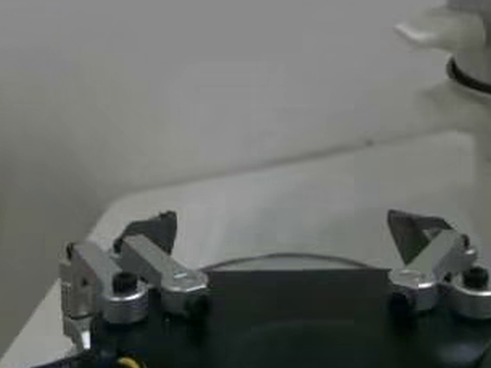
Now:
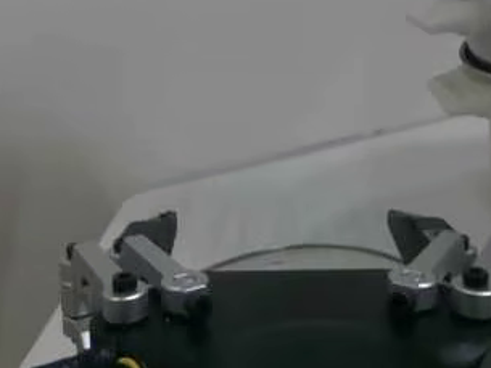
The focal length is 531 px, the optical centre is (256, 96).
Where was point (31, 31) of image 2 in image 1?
[25, 30]
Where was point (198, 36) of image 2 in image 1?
[192, 41]
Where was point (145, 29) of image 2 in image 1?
[139, 32]
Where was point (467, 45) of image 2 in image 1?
[454, 61]
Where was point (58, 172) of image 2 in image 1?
[47, 172]
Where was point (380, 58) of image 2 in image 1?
[372, 70]
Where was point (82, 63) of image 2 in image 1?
[75, 64]
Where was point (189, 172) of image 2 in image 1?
[177, 177]
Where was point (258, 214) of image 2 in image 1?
[243, 221]
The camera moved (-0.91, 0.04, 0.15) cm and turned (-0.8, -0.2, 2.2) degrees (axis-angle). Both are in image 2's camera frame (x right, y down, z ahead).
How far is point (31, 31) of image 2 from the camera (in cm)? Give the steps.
In image 1: (25, 30)
Lens distortion: small
Without the rotation = (25, 30) rotated by (0.8, 0.2, -2.2) degrees = (24, 31)
Shift in x = 24 - 31 = -7 px, too small to triangulate
Estimated depth ≈ 69.7 cm
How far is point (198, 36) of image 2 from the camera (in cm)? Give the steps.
In image 1: (192, 41)
Lens distortion: small
Without the rotation = (192, 41) rotated by (0.8, 0.2, -2.2) degrees = (192, 36)
Shift in x = 192 - 198 = -6 px, too small to triangulate
Estimated depth ≈ 68.8 cm
